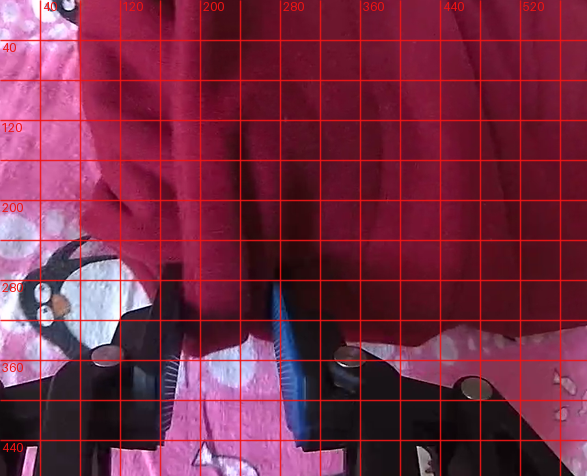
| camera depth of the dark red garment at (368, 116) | 5.5 inches |
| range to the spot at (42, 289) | 4.9 inches |
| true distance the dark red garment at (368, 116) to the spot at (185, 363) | 4.2 inches |
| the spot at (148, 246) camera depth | 5.2 inches |
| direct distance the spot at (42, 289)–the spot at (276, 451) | 4.0 inches |
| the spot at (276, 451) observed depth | 5.6 inches |
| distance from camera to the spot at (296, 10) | 5.2 inches |
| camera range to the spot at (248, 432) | 5.6 inches |
